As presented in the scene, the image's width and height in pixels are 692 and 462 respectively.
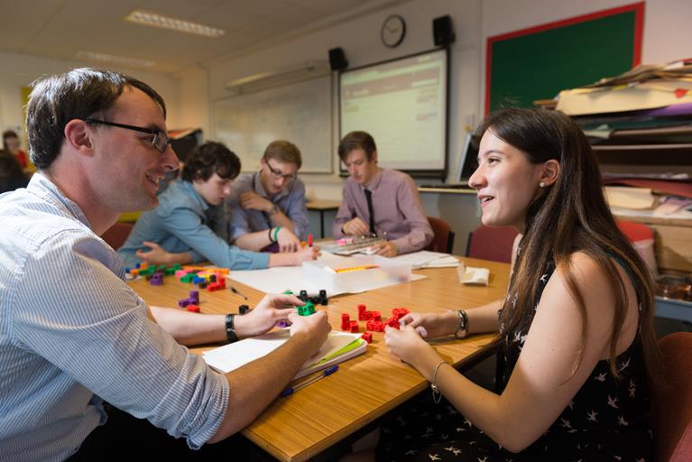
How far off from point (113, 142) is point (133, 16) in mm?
5041

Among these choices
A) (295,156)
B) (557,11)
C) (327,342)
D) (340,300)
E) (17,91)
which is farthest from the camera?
(17,91)

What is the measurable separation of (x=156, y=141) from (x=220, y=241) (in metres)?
1.11

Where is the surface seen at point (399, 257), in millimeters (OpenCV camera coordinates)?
(284, 142, 2297)

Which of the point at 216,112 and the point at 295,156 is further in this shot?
the point at 216,112

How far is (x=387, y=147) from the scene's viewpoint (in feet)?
15.6

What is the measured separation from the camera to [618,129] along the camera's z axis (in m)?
2.47

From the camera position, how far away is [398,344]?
3.56 ft

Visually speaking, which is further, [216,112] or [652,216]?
[216,112]

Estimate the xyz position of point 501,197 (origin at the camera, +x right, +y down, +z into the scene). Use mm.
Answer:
(400, -87, 1111)

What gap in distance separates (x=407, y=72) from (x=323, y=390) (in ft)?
13.4

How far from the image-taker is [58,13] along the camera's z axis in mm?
4812

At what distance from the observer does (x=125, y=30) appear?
5.41 m

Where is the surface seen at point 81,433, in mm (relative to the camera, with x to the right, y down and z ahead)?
(-521, 399, 849)

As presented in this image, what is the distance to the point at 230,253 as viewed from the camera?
2037 mm

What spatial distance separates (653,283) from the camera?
39.5 inches

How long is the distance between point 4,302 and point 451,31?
422 cm

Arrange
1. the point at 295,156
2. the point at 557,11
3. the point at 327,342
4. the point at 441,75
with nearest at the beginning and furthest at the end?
1. the point at 327,342
2. the point at 295,156
3. the point at 557,11
4. the point at 441,75

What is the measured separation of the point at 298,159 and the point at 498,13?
2.44 m

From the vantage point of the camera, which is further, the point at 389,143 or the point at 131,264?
the point at 389,143

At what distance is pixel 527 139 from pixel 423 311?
650 millimetres

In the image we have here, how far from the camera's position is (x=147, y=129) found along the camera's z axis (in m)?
0.98

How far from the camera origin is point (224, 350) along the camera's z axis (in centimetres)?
108
